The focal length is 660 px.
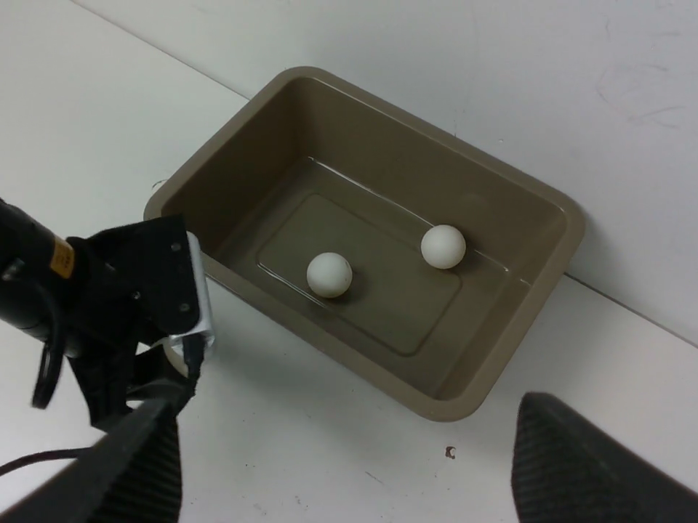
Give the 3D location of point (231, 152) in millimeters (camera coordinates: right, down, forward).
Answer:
(-104, -97, 584)

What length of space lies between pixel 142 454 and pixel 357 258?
0.533 m

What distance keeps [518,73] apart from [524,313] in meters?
0.177

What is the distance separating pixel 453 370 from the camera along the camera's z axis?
570 mm

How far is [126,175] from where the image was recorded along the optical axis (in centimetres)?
66.0

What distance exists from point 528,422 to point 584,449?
0.67 inches

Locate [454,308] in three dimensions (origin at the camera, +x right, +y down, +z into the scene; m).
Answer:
(0.097, 0.043, 0.606)

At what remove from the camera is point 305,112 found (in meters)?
0.639

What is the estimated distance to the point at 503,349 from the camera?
0.483 meters

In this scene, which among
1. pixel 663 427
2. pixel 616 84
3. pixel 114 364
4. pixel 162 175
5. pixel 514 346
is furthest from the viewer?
pixel 162 175

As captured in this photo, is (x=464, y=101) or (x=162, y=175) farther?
(x=162, y=175)

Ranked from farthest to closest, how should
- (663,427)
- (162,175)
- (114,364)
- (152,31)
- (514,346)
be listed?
1. (152,31)
2. (162,175)
3. (663,427)
4. (514,346)
5. (114,364)

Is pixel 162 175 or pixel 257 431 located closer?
pixel 257 431

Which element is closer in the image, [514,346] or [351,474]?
[514,346]

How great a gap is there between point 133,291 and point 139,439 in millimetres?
312

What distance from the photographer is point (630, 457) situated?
9.3cm

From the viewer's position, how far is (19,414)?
53.2 cm

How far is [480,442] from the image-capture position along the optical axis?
1.771ft

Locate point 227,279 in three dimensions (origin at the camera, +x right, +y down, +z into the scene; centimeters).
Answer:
(-9.3, 1.4, 50.4)

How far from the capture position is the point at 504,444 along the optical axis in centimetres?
54.0

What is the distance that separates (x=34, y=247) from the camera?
13.33 inches

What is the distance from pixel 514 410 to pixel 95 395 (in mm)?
336

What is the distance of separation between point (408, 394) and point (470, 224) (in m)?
0.217
